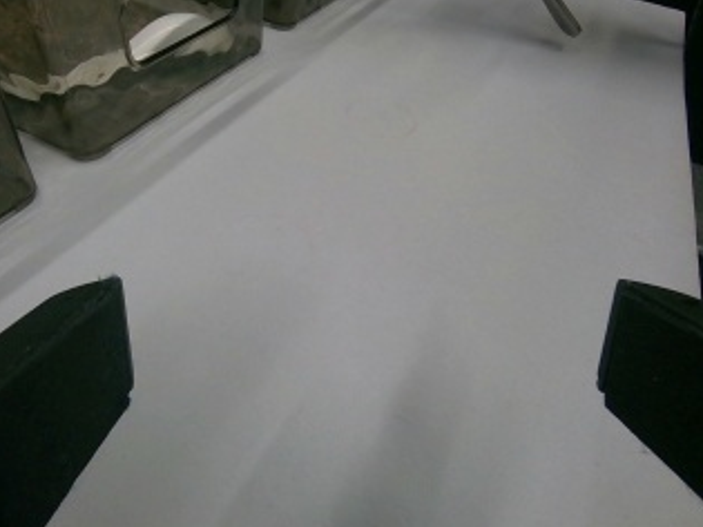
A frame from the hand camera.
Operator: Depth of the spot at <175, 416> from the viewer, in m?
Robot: 0.144
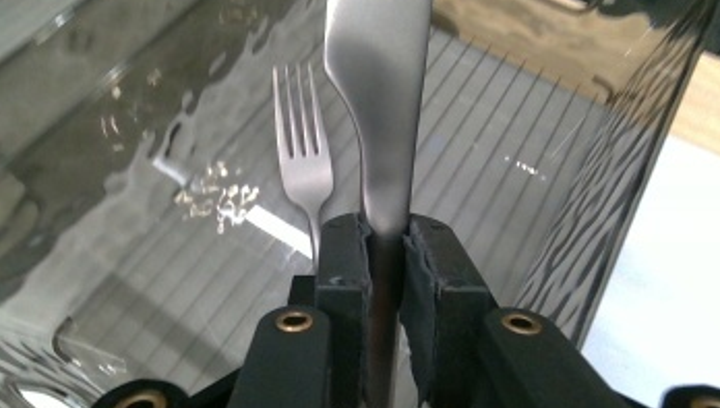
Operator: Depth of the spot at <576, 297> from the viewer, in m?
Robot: 0.123
